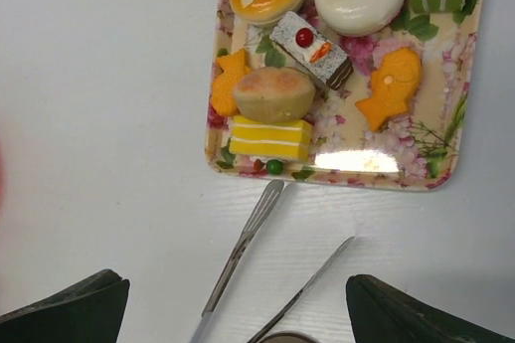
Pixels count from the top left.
[request] With the red cherry at column 305, row 35 as the fixed target, is the yellow cake at column 282, row 139 moved down or up in the image?
Options: down | up
[reply] up
[request] In which horizontal direction in the image should the gripper be moved to increase its clearance from the red cherry at column 305, row 35?
Options: right | left
[reply] left
[request] Based on the image, should the gripper go left or right to approach the yellow cake at column 282, row 139?
Options: right | left
[reply] right
[request] Moving forward 4 in, would the gripper's fingertips go farther than the red cherry at column 305, row 35?
Options: No | Yes
[reply] No
[request] Suppose the gripper extends 5 in forward. Do the fingertips end up beyond the point level with the yellow cake at column 282, row 139?
Options: No | Yes
[reply] No
